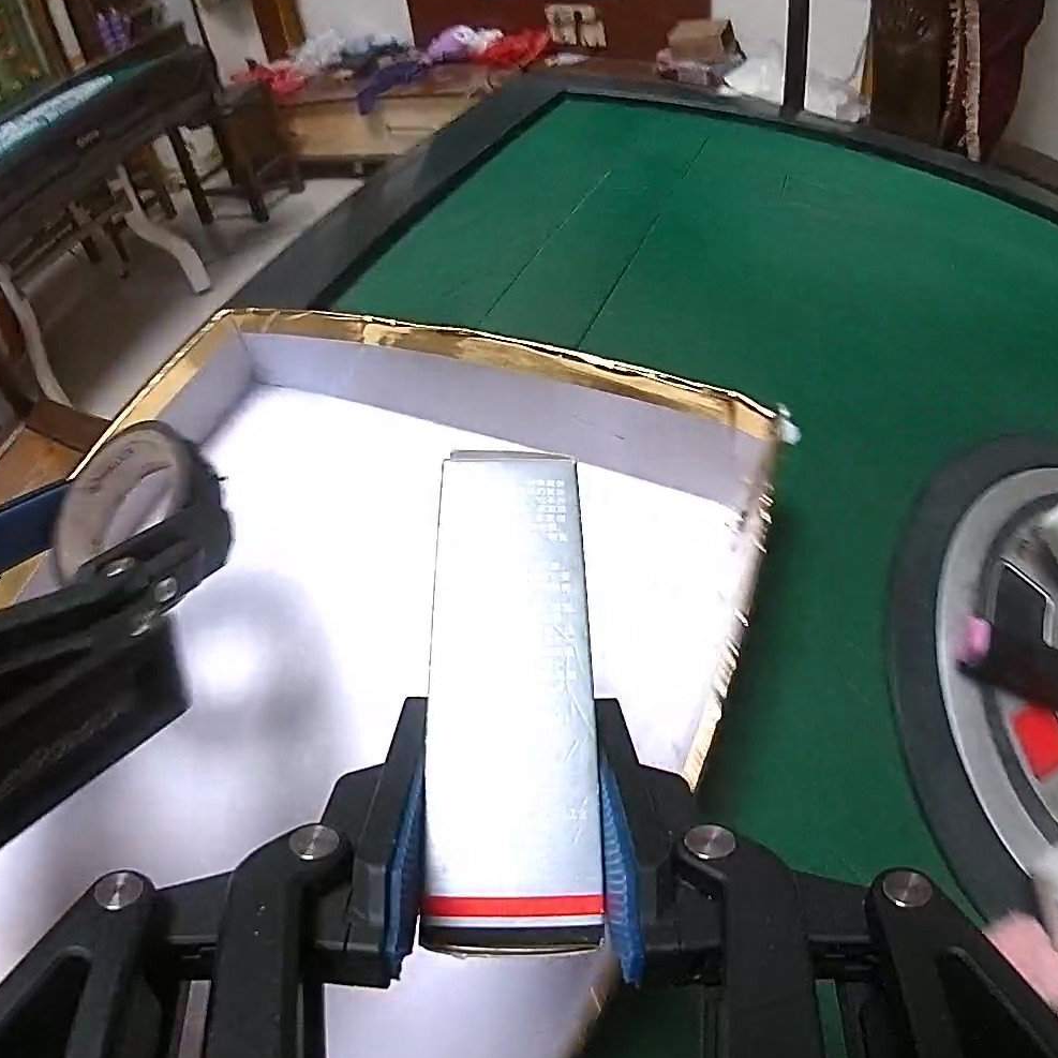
From the camera's viewpoint, the farther of the long silver carton and the round metal disc is the round metal disc.
Going straight from the long silver carton at pixel x=507, y=677 to the green table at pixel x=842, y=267 covers 12.1 in.
